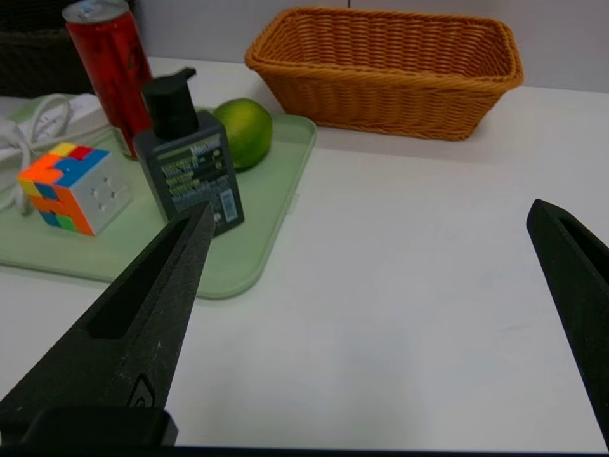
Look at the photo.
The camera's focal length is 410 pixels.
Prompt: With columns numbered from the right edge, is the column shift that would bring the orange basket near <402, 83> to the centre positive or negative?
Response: positive

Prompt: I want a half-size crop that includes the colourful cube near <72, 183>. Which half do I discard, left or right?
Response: right

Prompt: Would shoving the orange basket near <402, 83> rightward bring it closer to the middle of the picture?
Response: no

